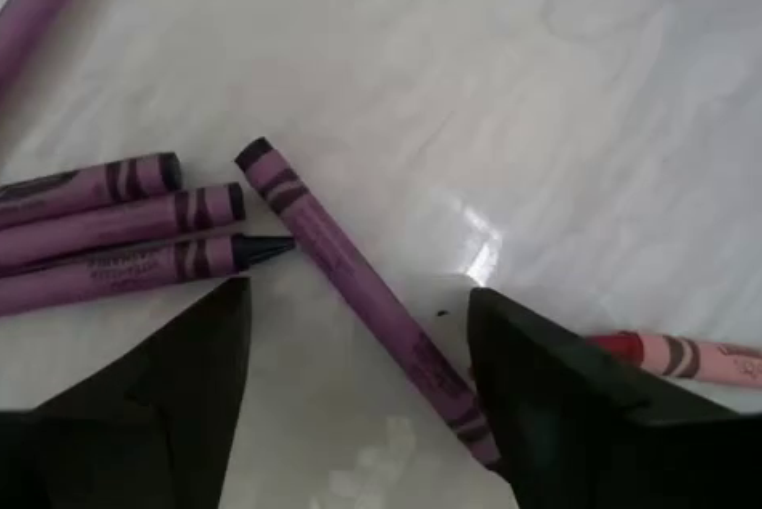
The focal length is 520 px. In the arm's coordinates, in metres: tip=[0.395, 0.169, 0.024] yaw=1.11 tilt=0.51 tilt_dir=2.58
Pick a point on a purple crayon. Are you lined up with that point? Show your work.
Purple crayon: pixel (360, 293)
Where the gripper would land: (356, 311)
Gap right in the image ≈ 0.000 m
Gap up in the image ≈ 0.004 m
Image right, in the arm's axes = (cos(yaw), sin(yaw)) = (cos(1.11), sin(1.11)) = (0.445, 0.896)
Image up, in the arm's axes = (-sin(yaw), cos(yaw)) = (-0.896, 0.445)
Move = gap right × image right + gap up × image up = 0.000 × (0.445, 0.896) + 0.004 × (-0.896, 0.445) = (-0.004, 0.002) m
Goal = tip + move = (0.395, 0.169) + (-0.004, 0.002) = (0.391, 0.171) m
Distance to move = √((-0.004)² + 0.002²) = 0.004 m
Lined up (within 0.02 m)? 0.004 < 0.02, so yes
